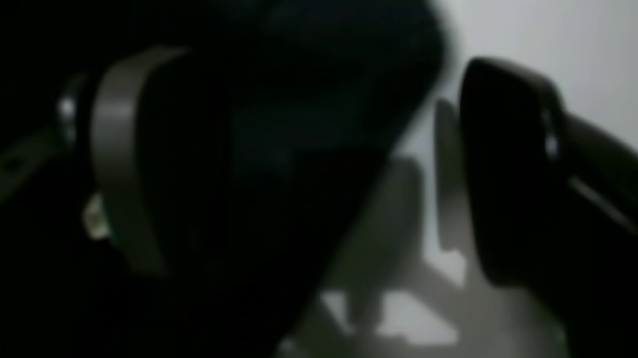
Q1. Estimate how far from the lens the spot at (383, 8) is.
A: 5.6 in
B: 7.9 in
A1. A: 5.6 in

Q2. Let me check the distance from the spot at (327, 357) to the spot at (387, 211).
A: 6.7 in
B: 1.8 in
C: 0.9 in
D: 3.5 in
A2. B: 1.8 in

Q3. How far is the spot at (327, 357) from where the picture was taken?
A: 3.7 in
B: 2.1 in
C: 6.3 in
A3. C: 6.3 in

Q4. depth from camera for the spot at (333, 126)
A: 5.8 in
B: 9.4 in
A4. A: 5.8 in

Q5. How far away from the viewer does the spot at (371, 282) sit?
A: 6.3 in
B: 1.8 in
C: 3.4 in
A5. A: 6.3 in

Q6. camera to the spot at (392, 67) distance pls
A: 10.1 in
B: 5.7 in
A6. B: 5.7 in

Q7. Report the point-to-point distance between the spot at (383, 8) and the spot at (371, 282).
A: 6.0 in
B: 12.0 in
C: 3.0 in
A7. C: 3.0 in

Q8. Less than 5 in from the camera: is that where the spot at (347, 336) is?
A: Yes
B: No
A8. B: No

